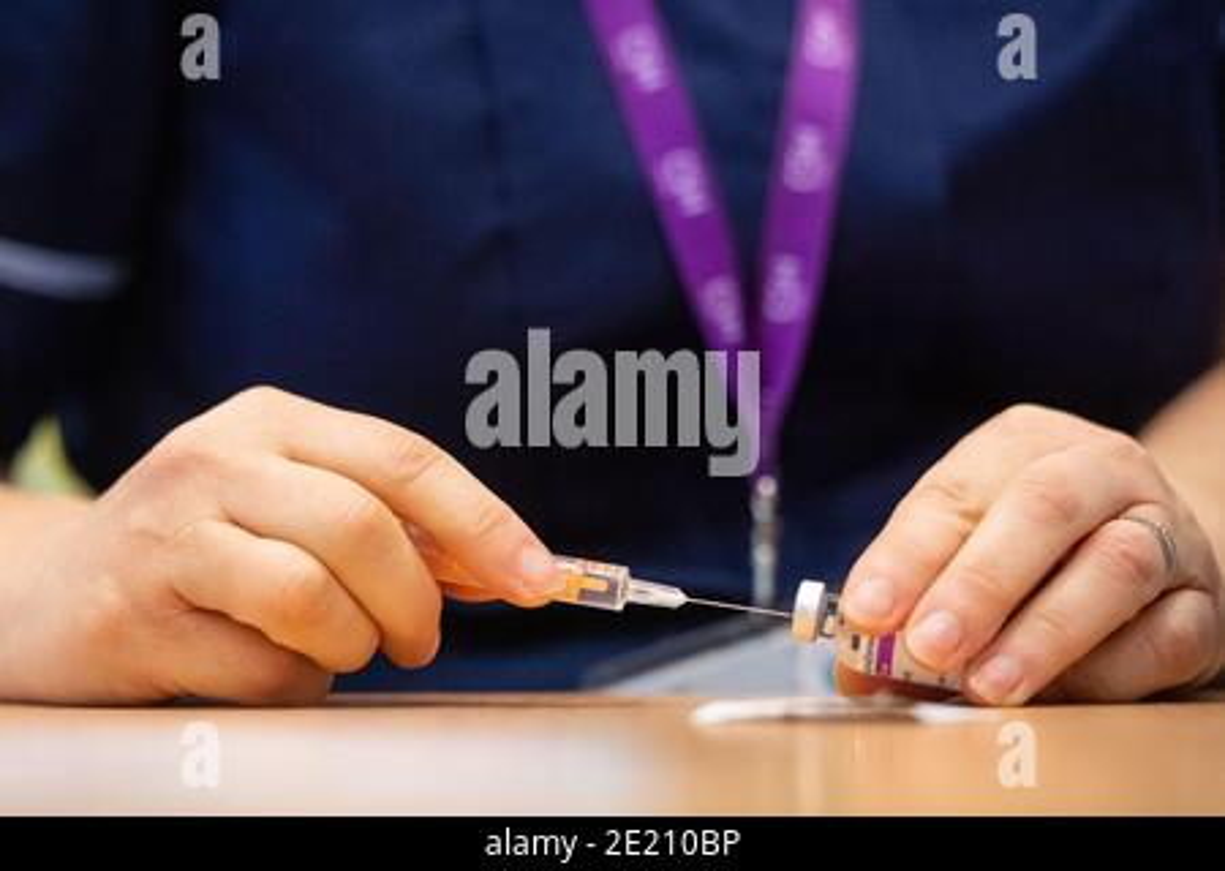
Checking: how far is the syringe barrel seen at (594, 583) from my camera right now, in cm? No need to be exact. 75 cm
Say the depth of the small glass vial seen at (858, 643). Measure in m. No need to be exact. 0.74 m
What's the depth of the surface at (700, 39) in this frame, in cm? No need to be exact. 89 cm
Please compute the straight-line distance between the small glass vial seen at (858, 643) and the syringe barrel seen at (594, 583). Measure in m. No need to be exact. 0.06 m
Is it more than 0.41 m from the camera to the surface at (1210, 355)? yes
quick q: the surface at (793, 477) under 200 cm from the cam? yes
